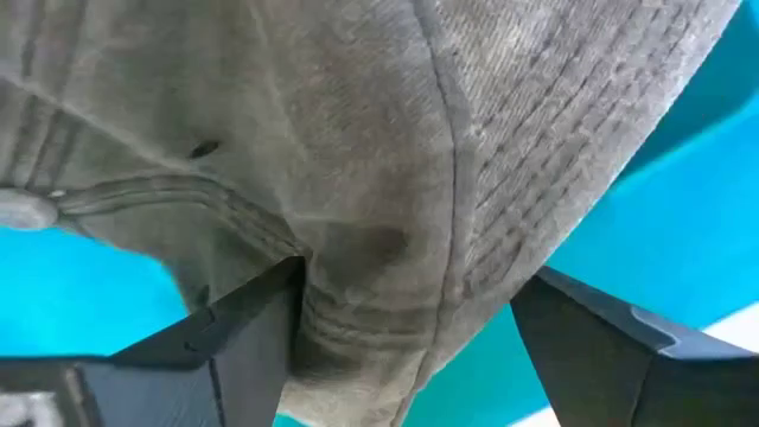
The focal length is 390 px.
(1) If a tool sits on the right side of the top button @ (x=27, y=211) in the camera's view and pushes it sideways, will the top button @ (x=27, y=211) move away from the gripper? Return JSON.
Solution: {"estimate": "yes"}
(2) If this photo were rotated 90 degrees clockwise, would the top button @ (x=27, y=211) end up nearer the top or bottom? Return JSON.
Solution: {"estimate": "top"}
